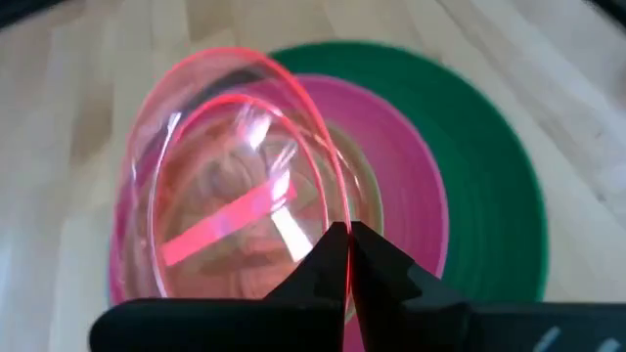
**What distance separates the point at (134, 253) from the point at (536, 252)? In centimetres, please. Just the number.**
21.1

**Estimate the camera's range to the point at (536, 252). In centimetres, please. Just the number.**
14.6

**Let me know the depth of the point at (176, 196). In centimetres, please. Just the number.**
16.1

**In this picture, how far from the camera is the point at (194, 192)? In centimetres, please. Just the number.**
15.6

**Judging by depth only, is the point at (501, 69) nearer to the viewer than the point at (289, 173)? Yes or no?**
no

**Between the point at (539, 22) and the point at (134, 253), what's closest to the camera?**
point at (134, 253)

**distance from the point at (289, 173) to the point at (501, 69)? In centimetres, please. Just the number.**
19.5

